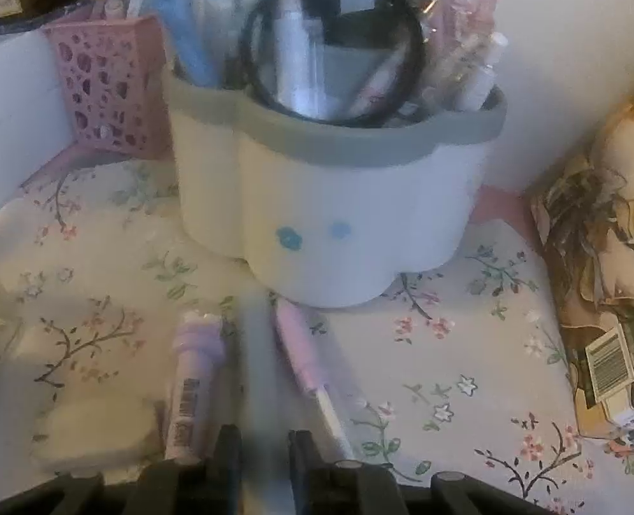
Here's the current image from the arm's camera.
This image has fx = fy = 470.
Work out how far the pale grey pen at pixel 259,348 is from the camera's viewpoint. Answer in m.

Measured from the camera, the pale grey pen at pixel 259,348 is 0.185 m away.

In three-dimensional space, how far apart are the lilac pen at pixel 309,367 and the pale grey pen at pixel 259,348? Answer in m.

The estimated distance from the pale grey pen at pixel 259,348 to the lilac pen at pixel 309,367 is 0.022 m.

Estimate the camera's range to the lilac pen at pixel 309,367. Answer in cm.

The camera is separated from the lilac pen at pixel 309,367 by 18.2 cm.

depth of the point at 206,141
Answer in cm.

The distance between the lens and the point at 206,141 is 18.3 cm.

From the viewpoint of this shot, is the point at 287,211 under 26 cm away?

yep

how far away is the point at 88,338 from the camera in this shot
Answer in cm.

Along the camera's viewing axis, the point at 88,338 is 19.0 cm out.

